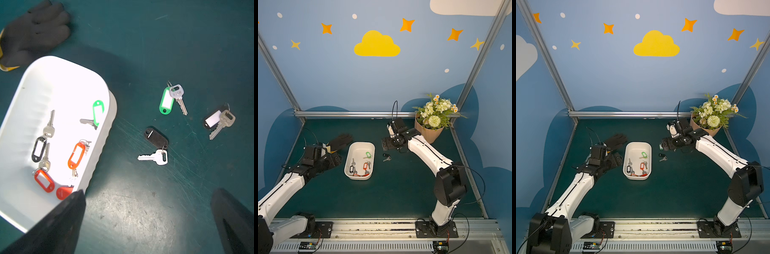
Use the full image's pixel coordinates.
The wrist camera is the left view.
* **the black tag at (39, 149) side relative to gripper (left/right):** Left.
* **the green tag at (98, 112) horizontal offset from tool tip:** 10 cm left.
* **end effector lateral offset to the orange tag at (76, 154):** 14 cm left.
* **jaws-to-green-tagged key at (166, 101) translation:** 3 cm right / 0 cm up / 19 cm forward.
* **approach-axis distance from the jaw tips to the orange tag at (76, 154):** 16 cm.
